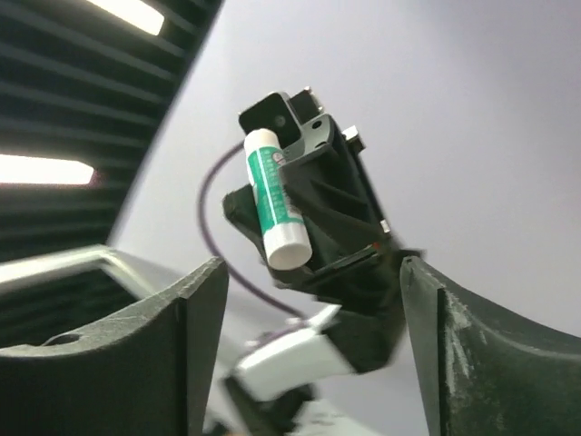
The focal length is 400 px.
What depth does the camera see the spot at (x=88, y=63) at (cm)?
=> Close to 200.3 cm.
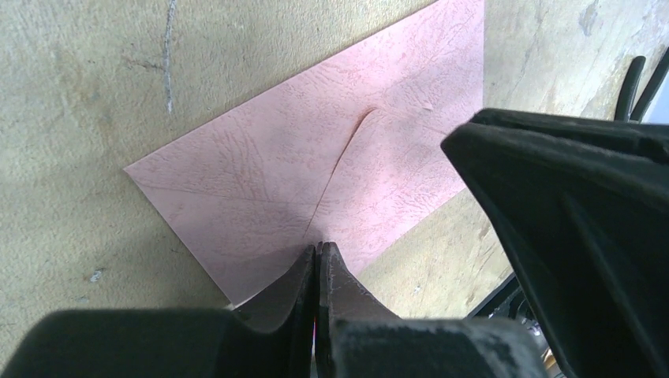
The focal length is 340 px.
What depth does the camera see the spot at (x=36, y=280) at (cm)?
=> Close to 8.9 cm.
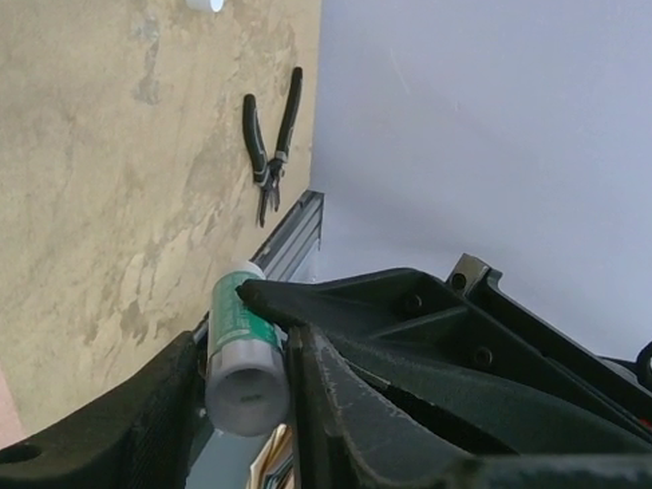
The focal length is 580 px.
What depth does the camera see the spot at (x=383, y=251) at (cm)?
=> Close to 85.5 cm.
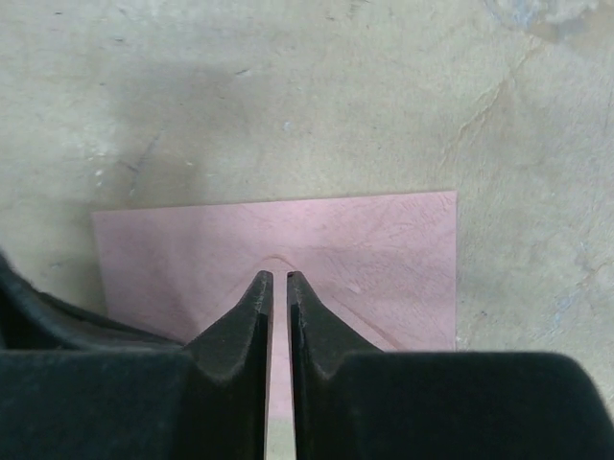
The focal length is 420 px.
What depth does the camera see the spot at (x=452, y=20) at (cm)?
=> Close to 17.5 cm.
